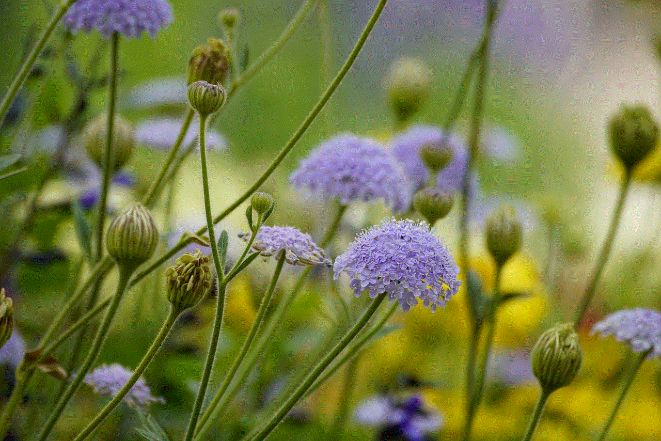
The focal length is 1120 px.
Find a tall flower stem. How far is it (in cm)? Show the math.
Location: (604, 249)
Opposite edges: (576, 328), (630, 172)
Span in pixels = sqrt((630 - 576)**2 + (328 - 172)**2) = 165 px
True span ~ 7.4 cm
Depth = focal length * true span / span in pixels = 1120 * 7.4 / 165 = 50.2 cm
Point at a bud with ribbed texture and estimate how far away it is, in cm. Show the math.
Location: (132, 237)
Opposite edges: (124, 268), (141, 203)
Span in pixels = sqrt((141 - 124)**2 + (268 - 203)**2) = 67 px
True span ~ 2.1 cm
Depth = focal length * true span / span in pixels = 1120 * 2.1 / 67 = 35.1 cm
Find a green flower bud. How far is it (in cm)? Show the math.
Location: (556, 357)
Opposite edges: (548, 391), (566, 323)
Span in pixels = sqrt((566 - 548)**2 + (391 - 323)**2) = 70 px
True span ~ 2.4 cm
Depth = focal length * true span / span in pixels = 1120 * 2.4 / 70 = 38.4 cm
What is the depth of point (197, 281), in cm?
34.5
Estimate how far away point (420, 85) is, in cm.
58.1
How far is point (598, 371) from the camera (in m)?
0.659
